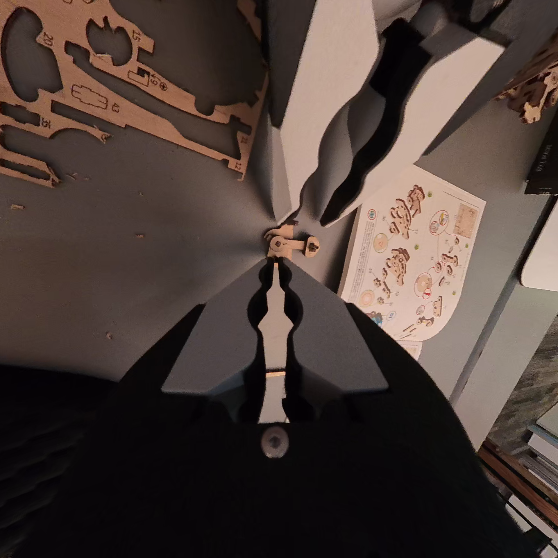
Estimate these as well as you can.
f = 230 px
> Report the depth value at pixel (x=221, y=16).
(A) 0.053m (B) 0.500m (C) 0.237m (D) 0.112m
D
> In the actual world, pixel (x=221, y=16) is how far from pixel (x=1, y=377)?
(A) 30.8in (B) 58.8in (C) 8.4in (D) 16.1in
C
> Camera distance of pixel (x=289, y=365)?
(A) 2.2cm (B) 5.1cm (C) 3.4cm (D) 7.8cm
D
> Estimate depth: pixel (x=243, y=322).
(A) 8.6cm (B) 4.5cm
A
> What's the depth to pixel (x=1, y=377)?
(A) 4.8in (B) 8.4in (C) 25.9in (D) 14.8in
A
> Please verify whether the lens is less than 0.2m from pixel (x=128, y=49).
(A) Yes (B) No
A
